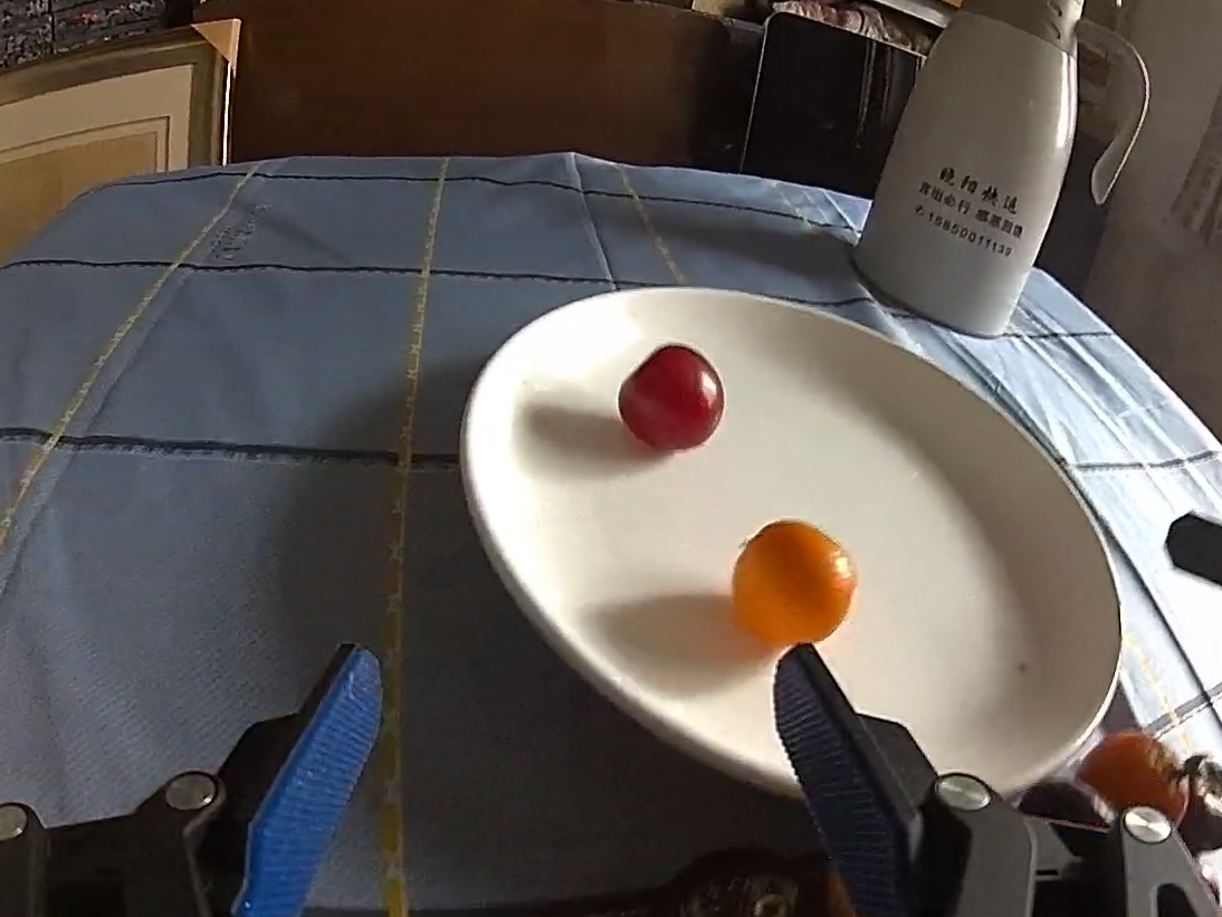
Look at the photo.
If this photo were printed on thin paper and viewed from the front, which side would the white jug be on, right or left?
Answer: right
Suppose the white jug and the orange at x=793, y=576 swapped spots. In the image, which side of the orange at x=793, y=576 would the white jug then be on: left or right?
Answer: left
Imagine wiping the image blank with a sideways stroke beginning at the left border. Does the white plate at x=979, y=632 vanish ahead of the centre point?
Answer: no
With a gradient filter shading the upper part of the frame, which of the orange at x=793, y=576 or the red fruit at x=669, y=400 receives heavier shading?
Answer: the red fruit
